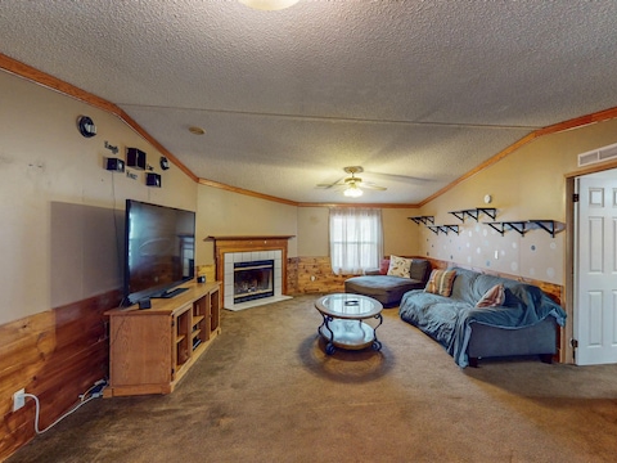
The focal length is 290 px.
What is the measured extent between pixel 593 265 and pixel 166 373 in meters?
4.19

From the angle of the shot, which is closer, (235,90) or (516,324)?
(235,90)

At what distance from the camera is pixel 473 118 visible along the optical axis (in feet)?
8.32

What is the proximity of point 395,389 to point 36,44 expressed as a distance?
3356 millimetres

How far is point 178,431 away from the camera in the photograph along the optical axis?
82.9 inches

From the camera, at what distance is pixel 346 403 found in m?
2.27

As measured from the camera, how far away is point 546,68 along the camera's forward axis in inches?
65.9

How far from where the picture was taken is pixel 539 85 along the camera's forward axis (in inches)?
74.5

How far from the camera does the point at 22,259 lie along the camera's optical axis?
205 centimetres

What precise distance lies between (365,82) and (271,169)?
2545 mm

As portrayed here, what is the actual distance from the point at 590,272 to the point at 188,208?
514 centimetres

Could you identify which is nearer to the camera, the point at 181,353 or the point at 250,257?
the point at 181,353

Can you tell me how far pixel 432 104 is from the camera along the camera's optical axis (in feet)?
7.49

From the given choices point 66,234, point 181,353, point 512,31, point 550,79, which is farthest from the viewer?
point 181,353

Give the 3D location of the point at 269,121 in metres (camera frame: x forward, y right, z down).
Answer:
(2.84, -0.34, -1.05)

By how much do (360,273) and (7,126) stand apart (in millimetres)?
5746

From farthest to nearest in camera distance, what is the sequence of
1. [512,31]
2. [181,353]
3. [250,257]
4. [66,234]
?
[250,257]
[181,353]
[66,234]
[512,31]

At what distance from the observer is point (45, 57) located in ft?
6.46

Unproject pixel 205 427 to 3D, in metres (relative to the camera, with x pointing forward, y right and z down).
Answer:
(2.12, -0.69, 1.36)

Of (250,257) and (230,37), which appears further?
(250,257)

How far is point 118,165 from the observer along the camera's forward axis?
279 cm

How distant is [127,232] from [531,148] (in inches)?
164

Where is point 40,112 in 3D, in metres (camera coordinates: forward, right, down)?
(2.18, -1.74, -0.79)
